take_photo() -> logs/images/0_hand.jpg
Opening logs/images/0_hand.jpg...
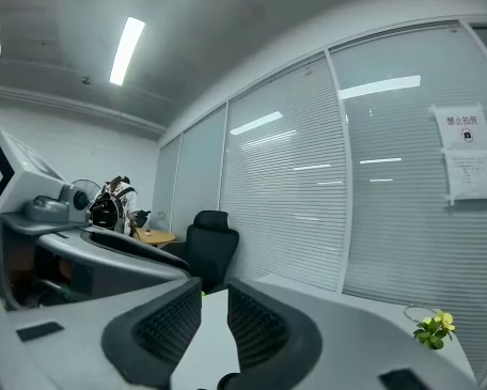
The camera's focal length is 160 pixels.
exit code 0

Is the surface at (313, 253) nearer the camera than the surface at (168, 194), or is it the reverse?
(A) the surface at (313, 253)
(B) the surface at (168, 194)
A
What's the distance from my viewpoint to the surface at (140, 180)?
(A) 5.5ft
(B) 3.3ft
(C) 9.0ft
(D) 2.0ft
C
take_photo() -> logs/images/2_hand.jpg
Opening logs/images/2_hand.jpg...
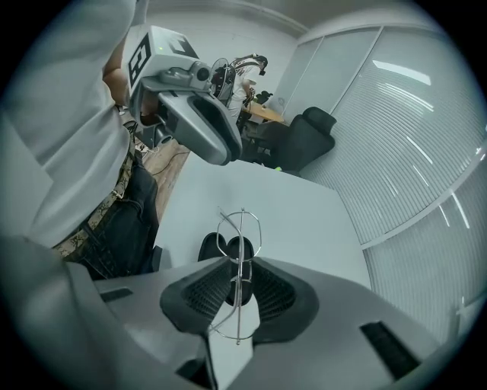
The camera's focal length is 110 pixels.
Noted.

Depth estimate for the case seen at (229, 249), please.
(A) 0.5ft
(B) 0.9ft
B
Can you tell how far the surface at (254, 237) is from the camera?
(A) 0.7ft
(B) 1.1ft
B
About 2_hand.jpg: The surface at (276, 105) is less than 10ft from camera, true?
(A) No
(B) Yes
B
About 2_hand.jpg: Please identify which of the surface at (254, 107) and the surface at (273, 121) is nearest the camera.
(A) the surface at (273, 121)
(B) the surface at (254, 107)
A
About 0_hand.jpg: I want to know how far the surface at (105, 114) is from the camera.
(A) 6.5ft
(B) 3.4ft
A
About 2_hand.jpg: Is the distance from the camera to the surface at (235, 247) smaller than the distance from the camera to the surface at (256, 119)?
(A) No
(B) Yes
B
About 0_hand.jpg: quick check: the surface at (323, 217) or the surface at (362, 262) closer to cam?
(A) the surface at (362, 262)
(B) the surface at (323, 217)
A
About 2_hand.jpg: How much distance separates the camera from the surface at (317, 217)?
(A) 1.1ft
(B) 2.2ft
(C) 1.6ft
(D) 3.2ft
C
